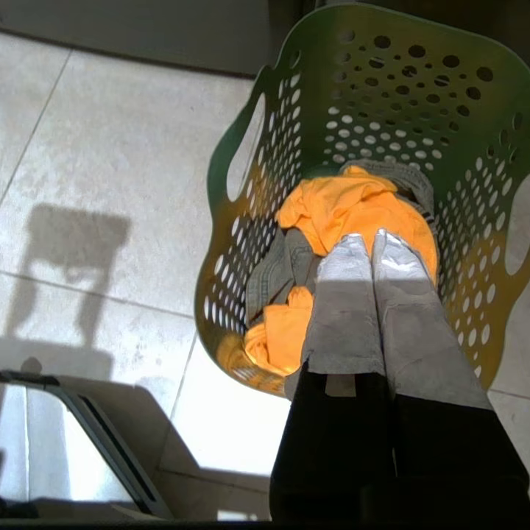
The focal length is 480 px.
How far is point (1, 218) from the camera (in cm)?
73.6
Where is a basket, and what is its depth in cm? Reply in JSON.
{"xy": [391, 87], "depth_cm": 61.3}
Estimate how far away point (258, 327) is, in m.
0.604
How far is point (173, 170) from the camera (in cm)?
78.3
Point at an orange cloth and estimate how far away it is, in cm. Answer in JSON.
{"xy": [343, 205], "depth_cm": 63.6}
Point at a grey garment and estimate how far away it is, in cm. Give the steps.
Location: (284, 271)
Edge pixels: (255, 325), (307, 241)
Apparent span = sqrt((307 - 255)**2 + (325 - 241)**2) = 99 px
True span ~ 13.2 cm
Distance = focal length * true span / apparent span = 480 * 13.2 / 99 = 64.0 cm
